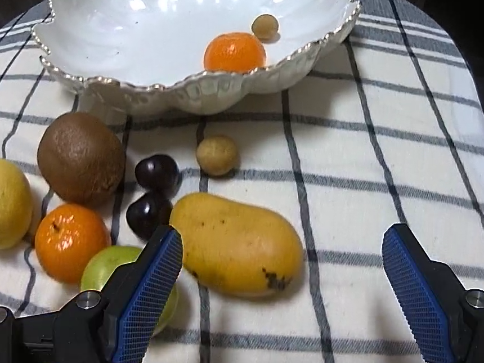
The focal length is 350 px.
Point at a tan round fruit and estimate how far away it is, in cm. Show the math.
Location: (216, 155)
Edges: (197, 160), (239, 151)
Size in pixels = sqrt((239 - 197)^2 + (160 - 151)^2) = 43 px
Physical size: about 2.7 cm
Depth = focal length * physical size / size in pixels = 350 * 2.7 / 43 = 22.0 cm
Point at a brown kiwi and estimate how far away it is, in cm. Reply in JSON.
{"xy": [81, 158], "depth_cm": 17.7}
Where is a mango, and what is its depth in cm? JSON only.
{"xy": [236, 243], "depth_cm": 15.7}
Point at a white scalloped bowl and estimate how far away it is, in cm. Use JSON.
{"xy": [142, 14], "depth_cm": 33.4}
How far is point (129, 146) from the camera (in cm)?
23.6
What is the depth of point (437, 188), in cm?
21.7
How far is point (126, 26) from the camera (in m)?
0.321
